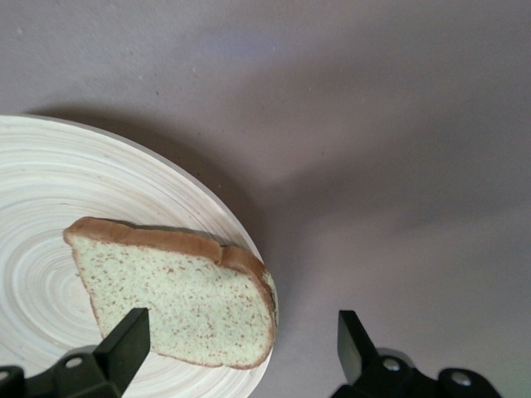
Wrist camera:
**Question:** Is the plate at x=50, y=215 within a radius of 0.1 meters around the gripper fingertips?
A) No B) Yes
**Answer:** A

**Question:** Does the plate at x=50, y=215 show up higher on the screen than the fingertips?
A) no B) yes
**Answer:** B

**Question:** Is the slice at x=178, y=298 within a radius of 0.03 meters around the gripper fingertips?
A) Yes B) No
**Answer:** B

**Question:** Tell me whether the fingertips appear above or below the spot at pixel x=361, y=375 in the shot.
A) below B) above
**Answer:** B

